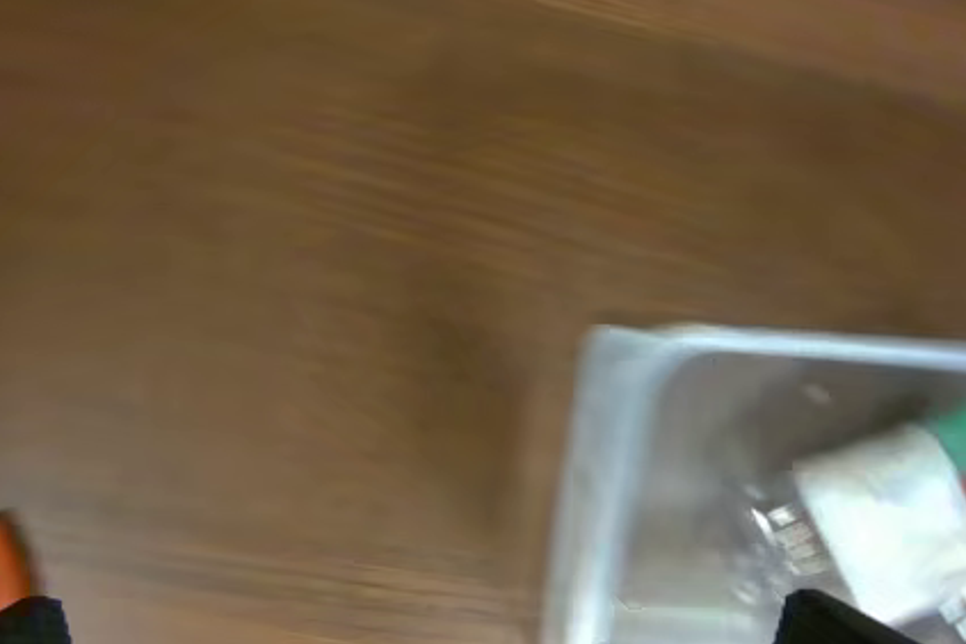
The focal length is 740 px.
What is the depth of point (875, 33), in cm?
29.6
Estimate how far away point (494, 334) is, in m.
0.311
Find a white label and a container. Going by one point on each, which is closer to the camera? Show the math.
White label: pixel (880, 492), depth ≈ 28.4 cm
Container: pixel (709, 403), depth ≈ 32.0 cm
Compare the depths: 28.4 < 32.0
Closer: white label
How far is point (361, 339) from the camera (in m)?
0.310
